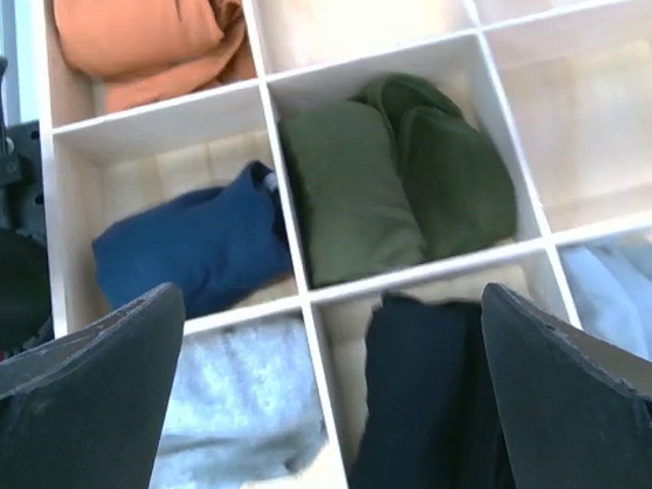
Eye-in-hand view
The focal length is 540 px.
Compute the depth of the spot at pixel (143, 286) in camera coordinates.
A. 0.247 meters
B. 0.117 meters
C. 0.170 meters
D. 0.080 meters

A

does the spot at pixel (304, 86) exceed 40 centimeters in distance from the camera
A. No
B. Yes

A

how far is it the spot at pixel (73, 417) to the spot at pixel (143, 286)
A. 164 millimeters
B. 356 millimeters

A

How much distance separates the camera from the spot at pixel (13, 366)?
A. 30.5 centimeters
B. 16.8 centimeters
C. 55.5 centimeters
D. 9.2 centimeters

D

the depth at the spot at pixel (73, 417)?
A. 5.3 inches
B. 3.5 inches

B

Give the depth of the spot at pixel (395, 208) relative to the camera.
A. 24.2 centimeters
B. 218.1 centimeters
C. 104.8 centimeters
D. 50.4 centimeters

A

